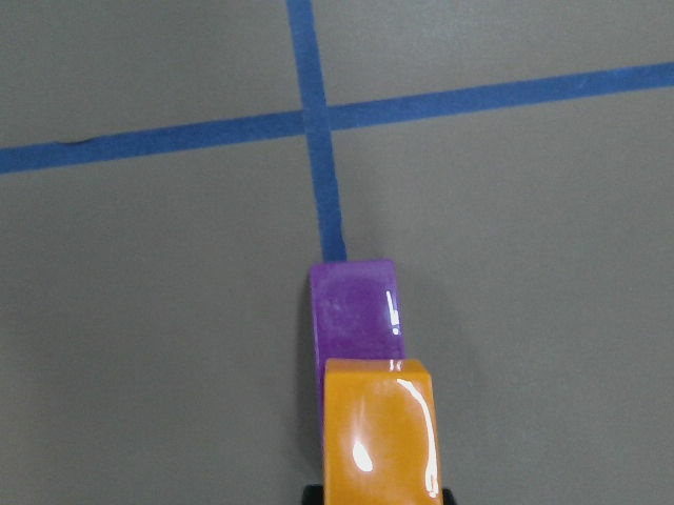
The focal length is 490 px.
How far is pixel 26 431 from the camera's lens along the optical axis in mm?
197

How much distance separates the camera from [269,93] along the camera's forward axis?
19.7cm

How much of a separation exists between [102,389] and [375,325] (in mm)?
115

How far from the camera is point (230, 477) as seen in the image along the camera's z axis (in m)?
0.200

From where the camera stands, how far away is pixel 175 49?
0.643 ft

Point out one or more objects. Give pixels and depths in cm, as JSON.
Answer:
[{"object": "orange brick", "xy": [379, 431], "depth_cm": 14.0}, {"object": "purple brick", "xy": [357, 309], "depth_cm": 17.6}]

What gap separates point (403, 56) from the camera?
7.82 inches

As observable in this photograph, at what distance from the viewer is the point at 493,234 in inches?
7.90

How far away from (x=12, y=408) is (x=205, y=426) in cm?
7.9

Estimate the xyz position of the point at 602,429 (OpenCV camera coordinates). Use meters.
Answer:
(0.110, 0.075, 0.203)

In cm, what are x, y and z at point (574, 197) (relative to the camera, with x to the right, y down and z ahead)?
(9.8, -2.2, 20.1)

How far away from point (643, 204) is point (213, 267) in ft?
0.590

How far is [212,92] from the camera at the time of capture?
0.197 meters

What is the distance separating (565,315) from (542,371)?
0.083ft

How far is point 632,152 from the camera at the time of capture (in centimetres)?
20.1
